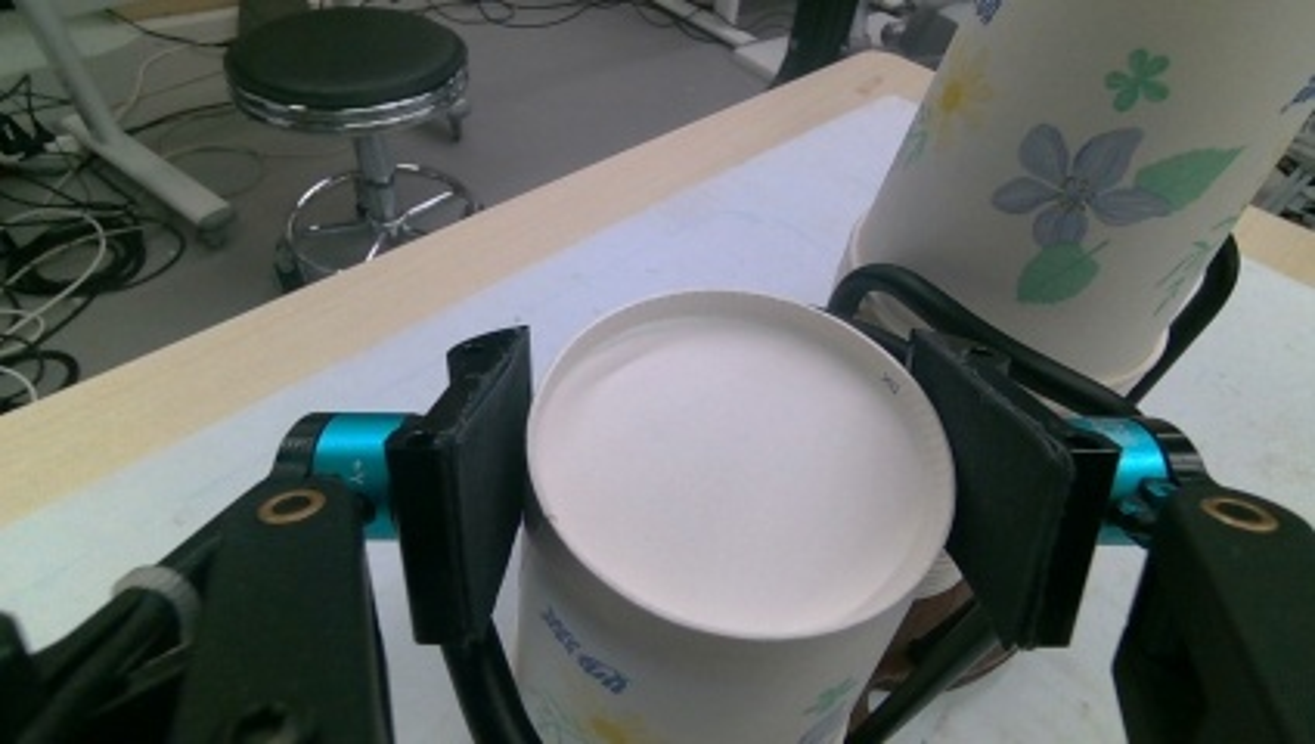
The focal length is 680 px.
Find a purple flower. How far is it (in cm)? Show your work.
Position in the image: (1074, 190)
Opposite edges: (1057, 129), (1087, 220)
Span in pixels = √((1087 - 1057)² + (220 - 129)²) = 96 px
True span ≈ 1.7 cm
Distance = focal length · true span / span in pixels = 680 · 1.7 / 96 = 12.0 cm
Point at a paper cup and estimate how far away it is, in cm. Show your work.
Position in the image: (736, 525)
Opposite edges: (531, 517), (950, 517)
Span in pixels = 950 - 531 = 419 px
True span ≈ 5.2 cm
Distance = focal length · true span / span in pixels = 680 · 5.2 / 419 = 8.4 cm
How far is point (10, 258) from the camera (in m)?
1.168
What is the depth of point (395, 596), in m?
0.213
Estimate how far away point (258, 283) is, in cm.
120.9
